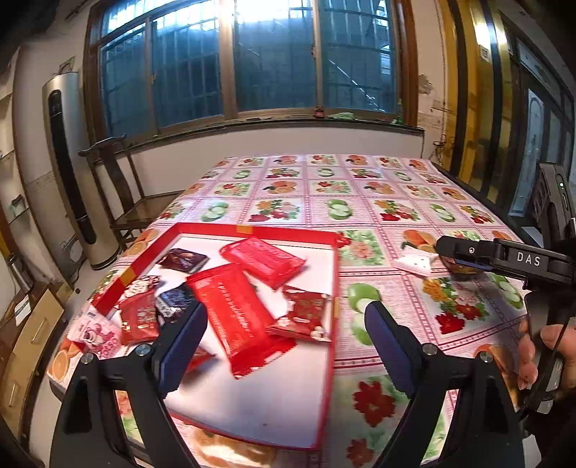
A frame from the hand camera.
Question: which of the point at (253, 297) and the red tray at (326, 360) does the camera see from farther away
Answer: the point at (253, 297)

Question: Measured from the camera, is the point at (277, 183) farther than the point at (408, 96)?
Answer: no

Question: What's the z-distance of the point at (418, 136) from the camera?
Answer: around 126.7cm

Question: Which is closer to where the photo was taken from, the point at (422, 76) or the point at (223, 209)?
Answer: the point at (223, 209)

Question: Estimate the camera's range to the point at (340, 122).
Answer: around 126.7cm

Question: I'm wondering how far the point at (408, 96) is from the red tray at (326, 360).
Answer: around 167.0cm

